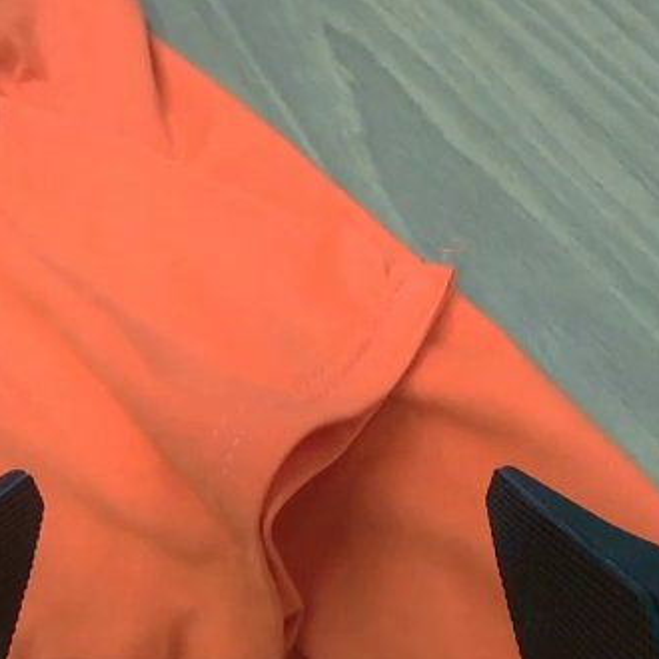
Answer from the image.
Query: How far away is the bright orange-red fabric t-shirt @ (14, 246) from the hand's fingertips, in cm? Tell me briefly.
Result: approx 14 cm
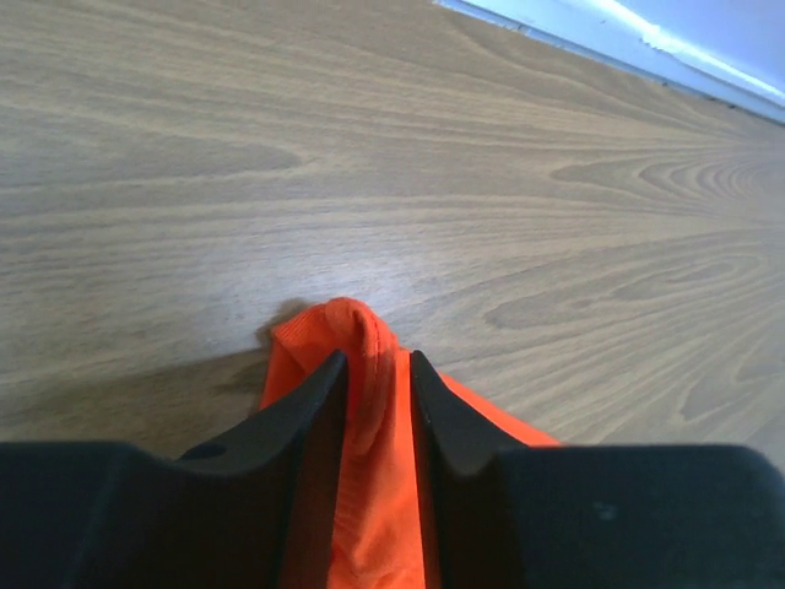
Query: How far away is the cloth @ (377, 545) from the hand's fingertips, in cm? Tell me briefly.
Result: approx 6 cm
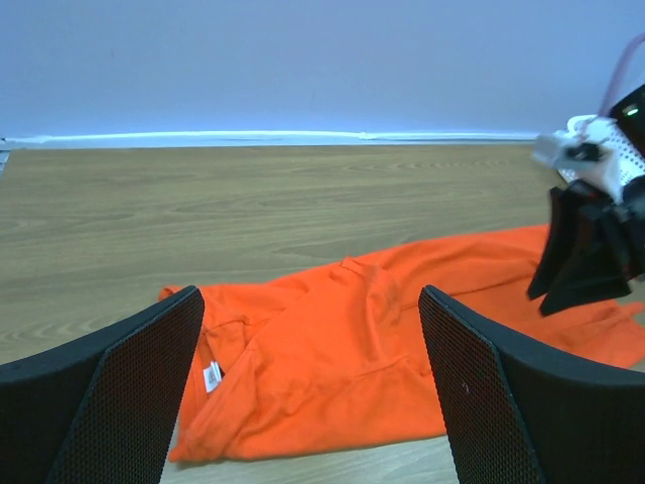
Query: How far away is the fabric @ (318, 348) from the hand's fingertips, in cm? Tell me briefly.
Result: approx 31 cm
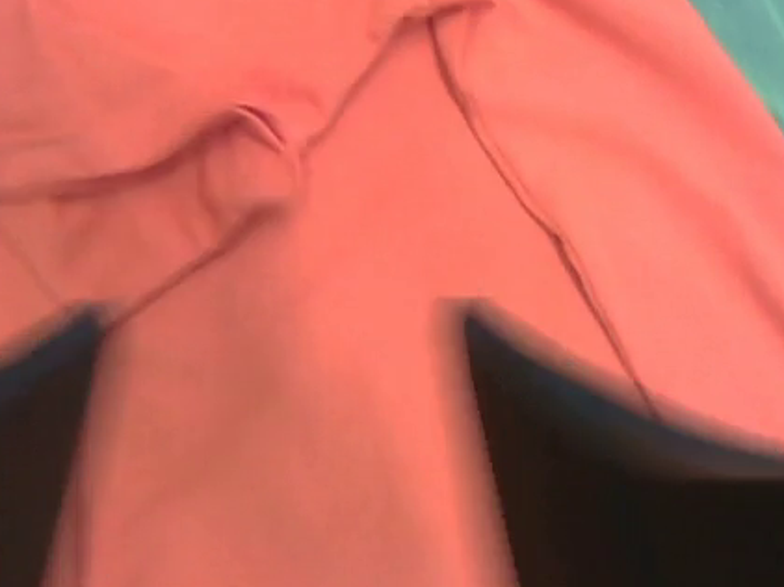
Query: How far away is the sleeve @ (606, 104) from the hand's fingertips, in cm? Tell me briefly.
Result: approx 16 cm
